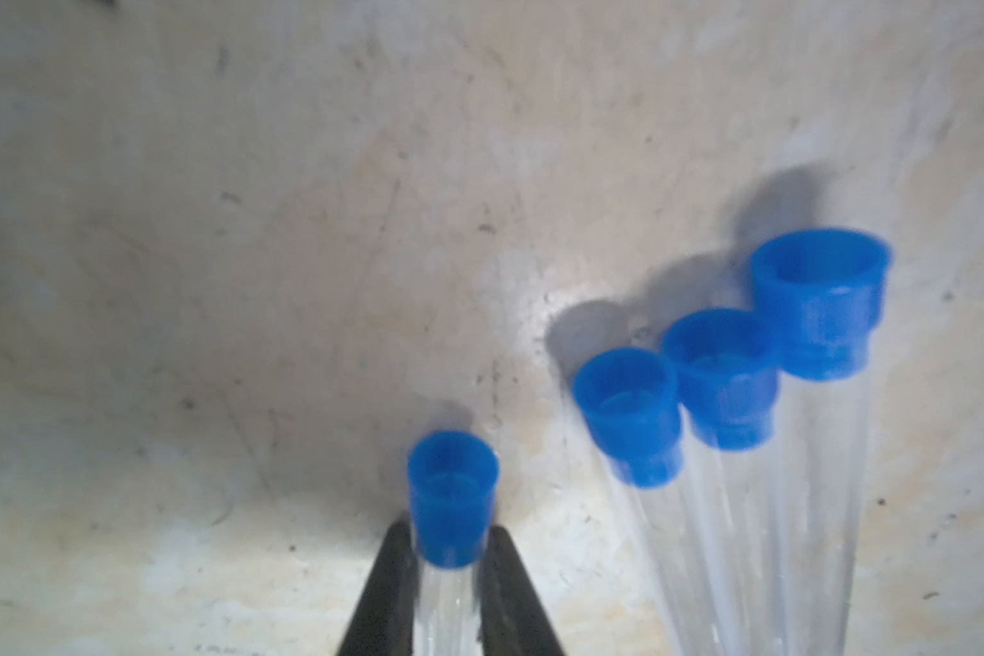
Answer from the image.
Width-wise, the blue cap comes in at 15 millimetres.
